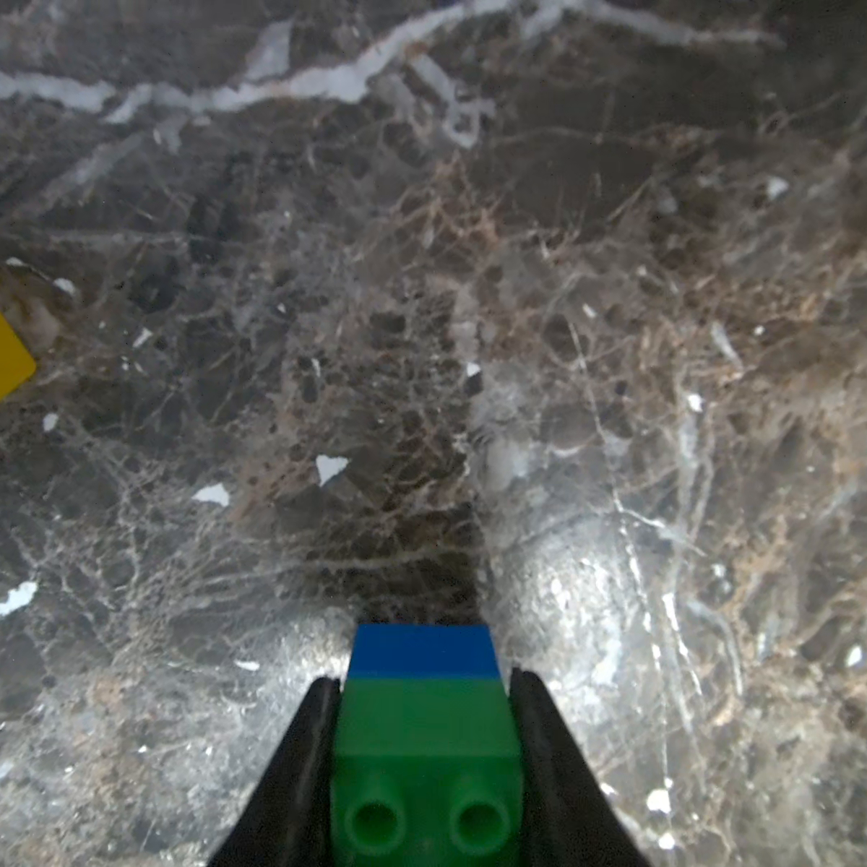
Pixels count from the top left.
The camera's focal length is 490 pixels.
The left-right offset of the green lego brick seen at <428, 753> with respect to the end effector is 0.2 cm right.
